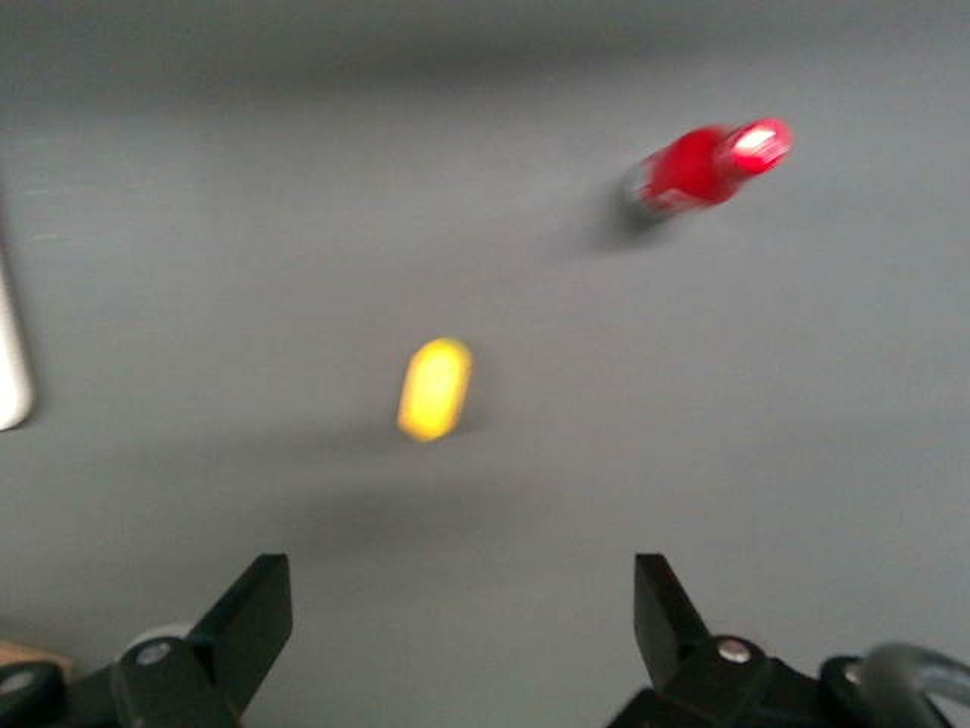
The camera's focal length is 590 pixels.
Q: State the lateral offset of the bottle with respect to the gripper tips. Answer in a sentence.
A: Compared with the fingertips, the bottle sits off to the side by 134mm to the right.
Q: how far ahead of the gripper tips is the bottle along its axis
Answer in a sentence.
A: Ignoring sideways offset, the bottle is ahead of the fingertips along the approach axis by 211mm.
